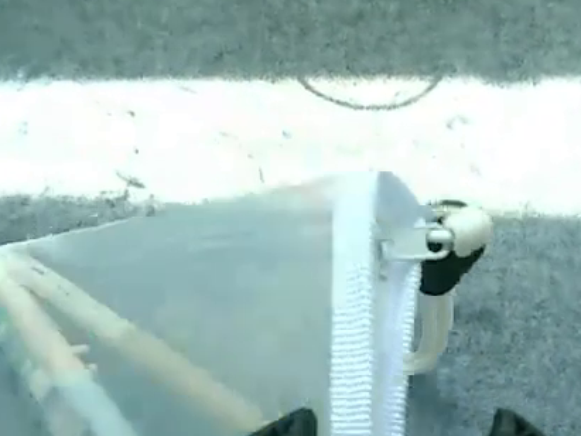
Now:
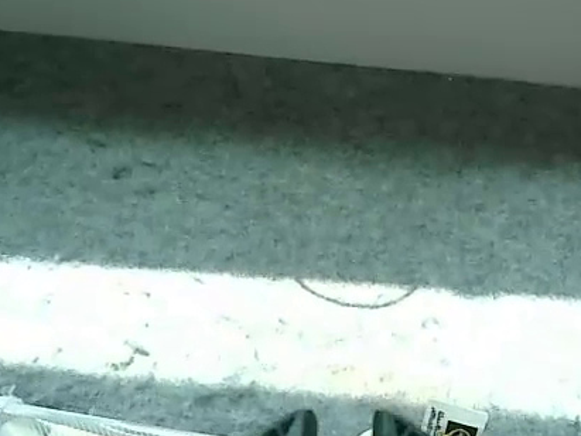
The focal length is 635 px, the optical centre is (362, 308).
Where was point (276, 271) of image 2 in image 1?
[274, 70]
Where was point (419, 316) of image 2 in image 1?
[444, 115]
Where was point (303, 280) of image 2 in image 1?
[307, 80]
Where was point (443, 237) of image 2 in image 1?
[472, 5]
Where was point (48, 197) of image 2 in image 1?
out of view
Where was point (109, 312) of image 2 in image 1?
[91, 138]
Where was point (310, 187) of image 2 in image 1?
out of view
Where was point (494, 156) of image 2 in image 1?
out of view
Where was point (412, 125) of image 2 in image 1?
out of view
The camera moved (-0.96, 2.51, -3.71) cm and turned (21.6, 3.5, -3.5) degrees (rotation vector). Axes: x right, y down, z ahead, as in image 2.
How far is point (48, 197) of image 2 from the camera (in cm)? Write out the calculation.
Match in image 1: out of view, so can't triangulate
Depth ≈ 37.8 cm
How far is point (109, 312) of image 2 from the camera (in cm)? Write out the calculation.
Match in image 1: (91, 138)
Lens distortion: small
Corrected for the turn = (91, 138) rotated by (-21.6, -3.5, 3.5) degrees = (57, 363)
Shift in x = 57 - 109 = -52 px
Pixels from centre = 57 - 362 = -305 px
Depth = (focal length · move right - pixels from centre · move ahead) / shift = (635 · (-0.96) - (-305) · (-3.71)) / (-52) = (-609.6 - 1131.55) / (-52) = -1741.15 / (-52) = 33.5 cm
